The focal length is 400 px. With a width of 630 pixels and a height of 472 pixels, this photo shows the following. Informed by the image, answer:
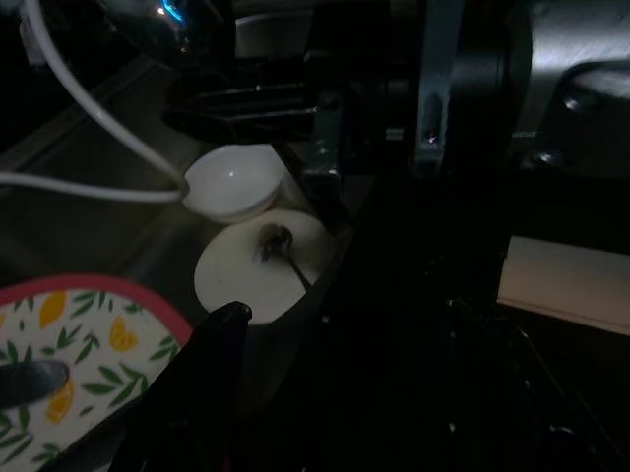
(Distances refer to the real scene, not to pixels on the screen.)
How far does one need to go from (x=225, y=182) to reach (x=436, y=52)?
47.3 cm

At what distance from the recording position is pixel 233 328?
9.5cm

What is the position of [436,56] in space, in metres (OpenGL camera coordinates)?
(0.033, 0.051, -0.112)

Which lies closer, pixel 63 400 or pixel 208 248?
pixel 63 400

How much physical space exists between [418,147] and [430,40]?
30 millimetres

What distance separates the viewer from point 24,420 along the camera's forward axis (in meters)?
0.168

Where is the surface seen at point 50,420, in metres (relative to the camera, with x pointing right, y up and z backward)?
(-0.114, -0.078, -0.167)

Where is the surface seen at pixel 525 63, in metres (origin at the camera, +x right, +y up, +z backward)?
(0.062, 0.053, -0.120)

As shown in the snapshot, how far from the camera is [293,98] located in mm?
162

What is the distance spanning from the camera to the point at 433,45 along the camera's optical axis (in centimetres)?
11.1

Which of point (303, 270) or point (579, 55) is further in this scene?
point (303, 270)

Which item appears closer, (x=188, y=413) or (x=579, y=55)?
(x=188, y=413)

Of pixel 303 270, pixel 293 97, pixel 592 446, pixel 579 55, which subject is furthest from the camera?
pixel 303 270

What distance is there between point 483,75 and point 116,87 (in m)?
0.481

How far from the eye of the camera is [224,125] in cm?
17.5

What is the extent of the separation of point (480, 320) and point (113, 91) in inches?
20.59

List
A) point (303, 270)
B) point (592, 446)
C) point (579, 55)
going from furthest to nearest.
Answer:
point (303, 270), point (579, 55), point (592, 446)

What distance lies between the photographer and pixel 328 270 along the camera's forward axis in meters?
0.192

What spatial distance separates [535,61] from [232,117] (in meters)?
0.115

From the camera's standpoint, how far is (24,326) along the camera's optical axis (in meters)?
0.189

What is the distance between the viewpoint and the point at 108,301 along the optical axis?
0.190 m

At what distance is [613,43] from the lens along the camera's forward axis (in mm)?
118
